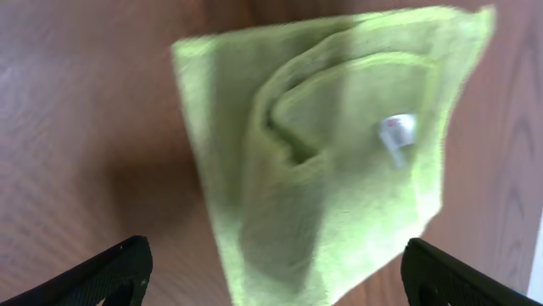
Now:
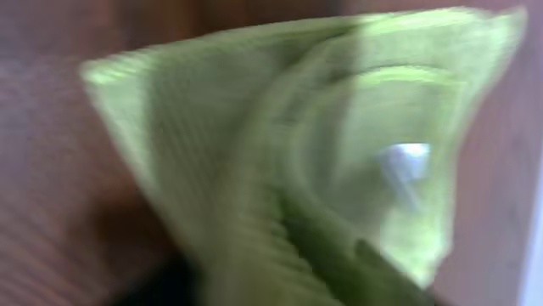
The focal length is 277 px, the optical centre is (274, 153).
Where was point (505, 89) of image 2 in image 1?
[512, 73]
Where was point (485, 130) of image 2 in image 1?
[491, 110]
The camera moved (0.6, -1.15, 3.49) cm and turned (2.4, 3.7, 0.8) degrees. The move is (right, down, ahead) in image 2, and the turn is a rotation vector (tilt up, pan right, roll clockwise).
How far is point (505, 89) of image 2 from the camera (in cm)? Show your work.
Match in image 1: (512, 73)
Lens distortion: small
Corrected for the turn = (512, 73) rotated by (-2.4, -3.7, -0.8) degrees = (479, 86)
Disparity in x = 479 - 505 = -26 px
Pixels from centre = 479 - 274 = 205 px
Depth = (focal length * move right - pixels from centre * move ahead) / disparity = (277 * 0.6 - 205 * 3.49) / (-26) = (166.2 - 715.45) / (-26) = -549.25 / (-26) = 21.1 cm
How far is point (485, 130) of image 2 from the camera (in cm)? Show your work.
Match in image 1: (491, 110)
Lens distortion: small
Corrected for the turn = (491, 110) rotated by (-2.4, -3.7, -0.8) degrees = (462, 121)
Disparity in x = 462 - 485 = -23 px
Pixels from centre = 462 - 274 = 188 px
Depth = (focal length * move right - pixels from centre * move ahead) / disparity = (277 * 0.6 - 188 * 3.49) / (-23) = (166.2 - 656.12) / (-23) = -489.92 / (-23) = 21.3 cm
